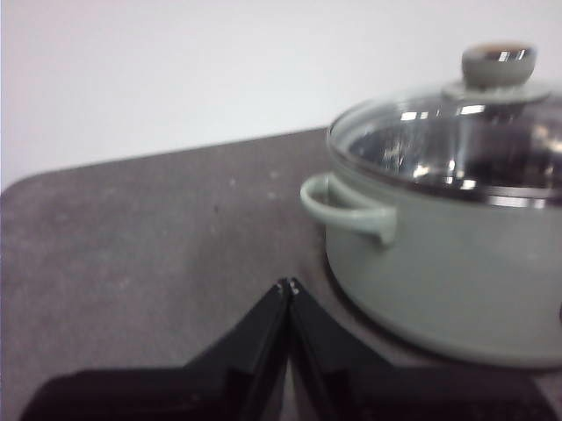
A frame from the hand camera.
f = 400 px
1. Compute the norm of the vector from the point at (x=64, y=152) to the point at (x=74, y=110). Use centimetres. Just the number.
8.1
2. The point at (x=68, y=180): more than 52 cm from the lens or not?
Yep.
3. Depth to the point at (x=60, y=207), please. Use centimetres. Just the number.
58.4
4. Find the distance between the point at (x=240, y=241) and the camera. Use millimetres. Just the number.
449
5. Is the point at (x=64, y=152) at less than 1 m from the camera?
Yep.
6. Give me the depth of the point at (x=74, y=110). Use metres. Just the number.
0.704
